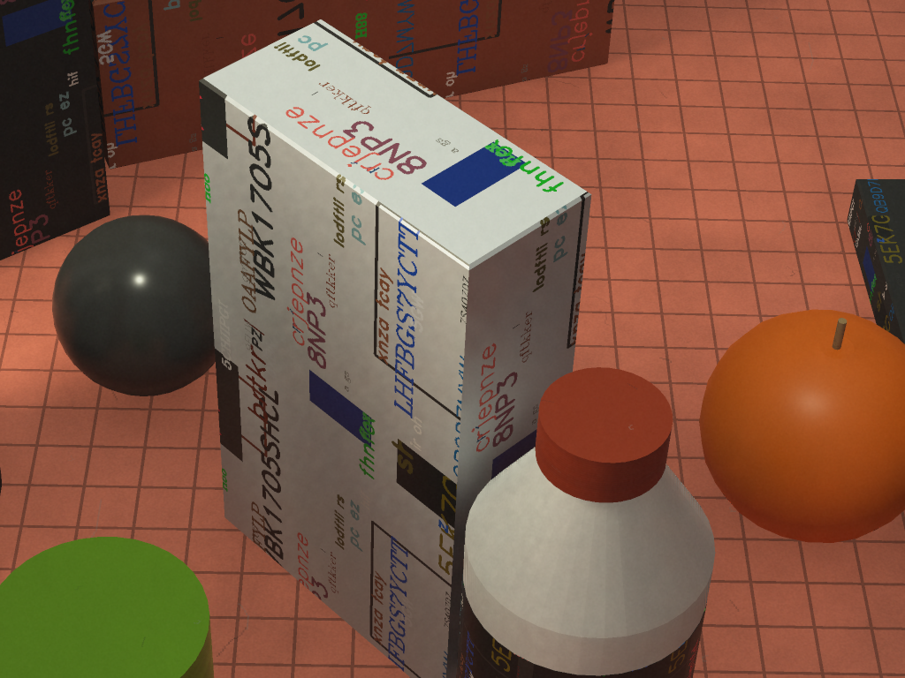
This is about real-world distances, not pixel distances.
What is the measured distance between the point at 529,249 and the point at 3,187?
0.267 metres

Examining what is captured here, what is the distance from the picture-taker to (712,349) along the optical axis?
0.677 meters

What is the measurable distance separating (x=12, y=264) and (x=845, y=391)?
28.9 centimetres

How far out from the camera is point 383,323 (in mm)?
494

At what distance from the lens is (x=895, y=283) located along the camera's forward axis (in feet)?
2.210

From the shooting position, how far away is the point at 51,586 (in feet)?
1.666

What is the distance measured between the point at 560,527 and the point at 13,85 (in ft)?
0.929

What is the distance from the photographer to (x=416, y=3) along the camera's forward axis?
0.737 meters

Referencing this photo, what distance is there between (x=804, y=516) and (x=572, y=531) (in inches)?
5.71

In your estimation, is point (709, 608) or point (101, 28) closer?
point (709, 608)

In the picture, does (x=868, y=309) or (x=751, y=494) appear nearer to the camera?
(x=751, y=494)

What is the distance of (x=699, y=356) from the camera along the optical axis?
0.675 metres

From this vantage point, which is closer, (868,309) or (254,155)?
(254,155)

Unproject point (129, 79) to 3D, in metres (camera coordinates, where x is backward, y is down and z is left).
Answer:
(-0.711, -0.090, 0.112)

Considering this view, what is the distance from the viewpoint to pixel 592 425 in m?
0.454

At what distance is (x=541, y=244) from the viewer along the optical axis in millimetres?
473

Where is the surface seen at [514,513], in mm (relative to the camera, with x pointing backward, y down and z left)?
(-470, 40, -14)
